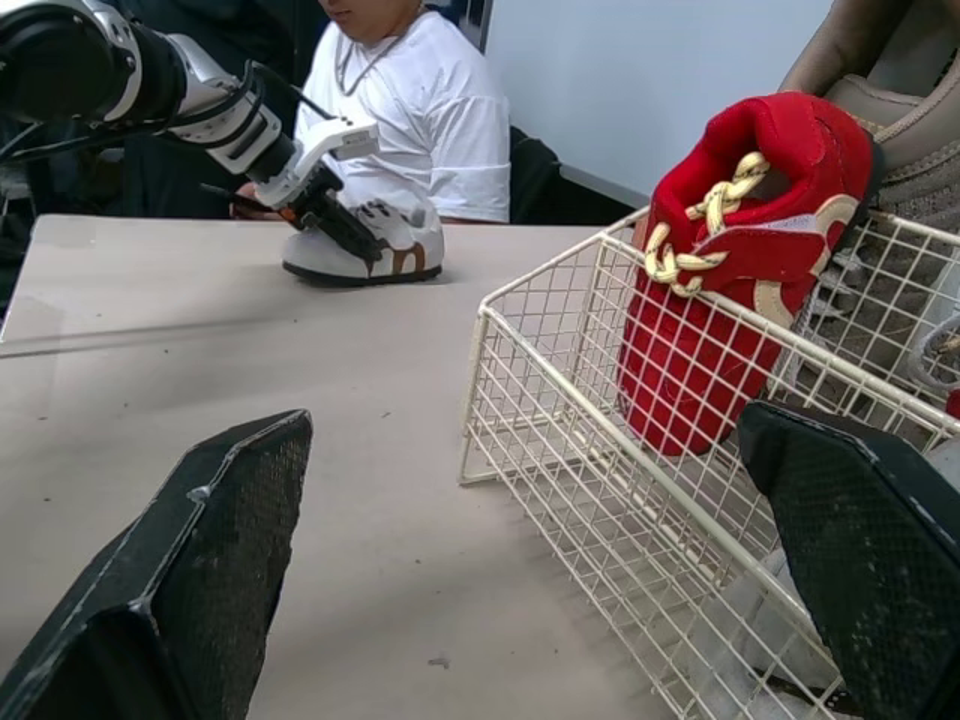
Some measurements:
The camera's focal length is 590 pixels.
1. If this photo were printed on thin paper and viewed from the back against a light, which side would the red shoe at x=695, y=363 be on, left or right?
left
2. To slide the white shoe at x=411, y=239 until it touches the red shoe at x=695, y=363, which way, right or left, must the white shoe at x=411, y=239 be pushed as seen in the image?
right
